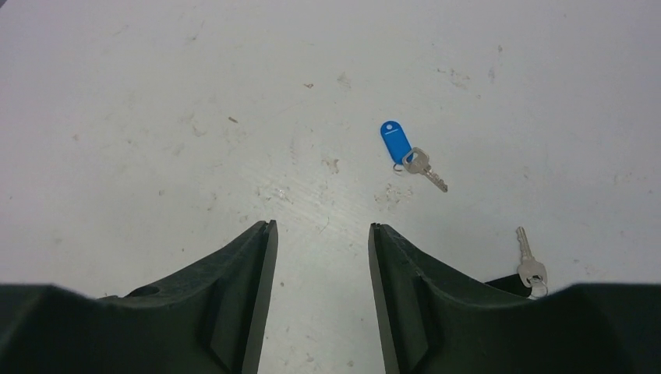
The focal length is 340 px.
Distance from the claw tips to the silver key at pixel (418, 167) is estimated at 209 mm.
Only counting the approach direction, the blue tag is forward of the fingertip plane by 178 mm.
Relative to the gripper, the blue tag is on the right.
